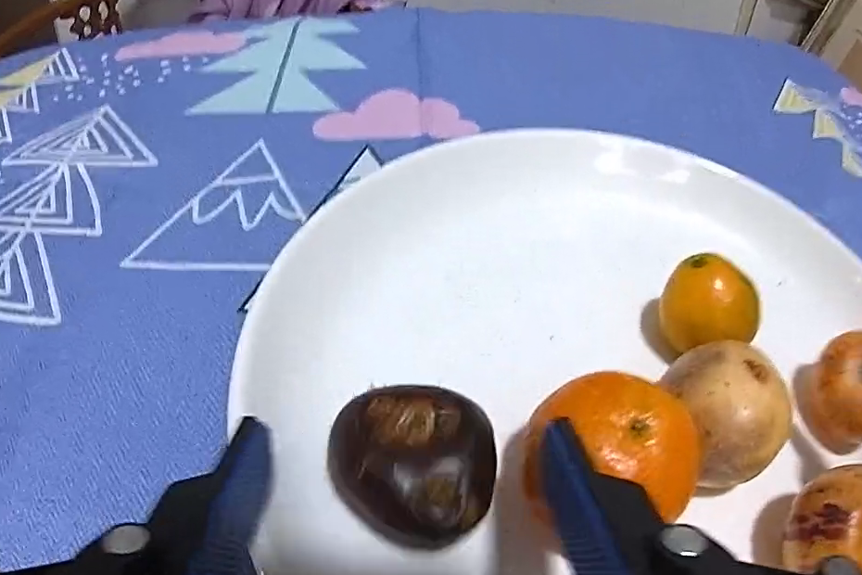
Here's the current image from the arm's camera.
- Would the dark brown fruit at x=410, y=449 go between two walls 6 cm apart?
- yes
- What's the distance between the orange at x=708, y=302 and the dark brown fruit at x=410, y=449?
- 10.8 cm
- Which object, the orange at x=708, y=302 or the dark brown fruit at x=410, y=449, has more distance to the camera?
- the orange
